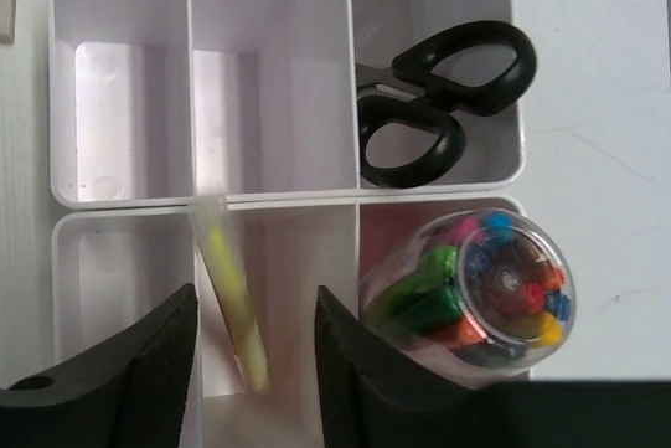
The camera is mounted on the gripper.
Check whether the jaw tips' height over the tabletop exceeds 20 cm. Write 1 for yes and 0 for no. 0.
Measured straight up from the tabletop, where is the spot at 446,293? 15.2 cm.
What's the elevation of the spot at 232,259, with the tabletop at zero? 8.9 cm.
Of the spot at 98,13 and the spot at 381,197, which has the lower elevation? The spot at 98,13.
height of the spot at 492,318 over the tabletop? 15.6 cm.
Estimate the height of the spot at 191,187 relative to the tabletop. 9.0 cm.
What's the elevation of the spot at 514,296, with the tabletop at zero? 15.5 cm.
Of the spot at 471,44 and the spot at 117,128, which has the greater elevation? The spot at 471,44.
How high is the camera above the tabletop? 25.7 cm.
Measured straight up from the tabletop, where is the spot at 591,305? 0.0 cm.
